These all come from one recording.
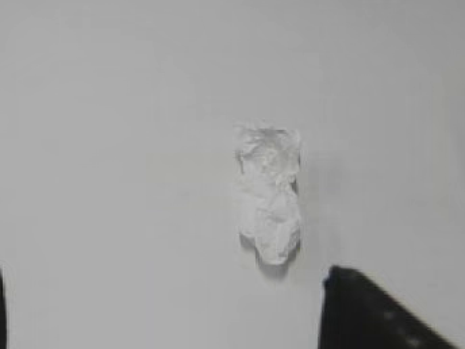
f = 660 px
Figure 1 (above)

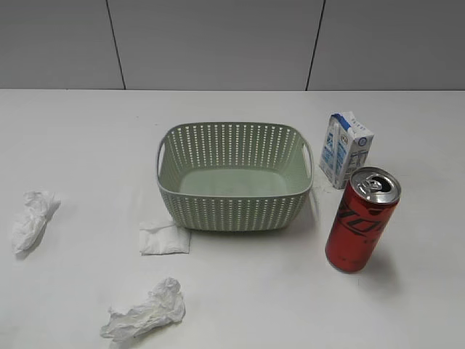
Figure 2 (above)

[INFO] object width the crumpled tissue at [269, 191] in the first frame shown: 36 mm
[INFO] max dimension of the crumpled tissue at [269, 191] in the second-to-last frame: 91 mm
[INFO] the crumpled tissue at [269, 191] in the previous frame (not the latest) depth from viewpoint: 412 mm
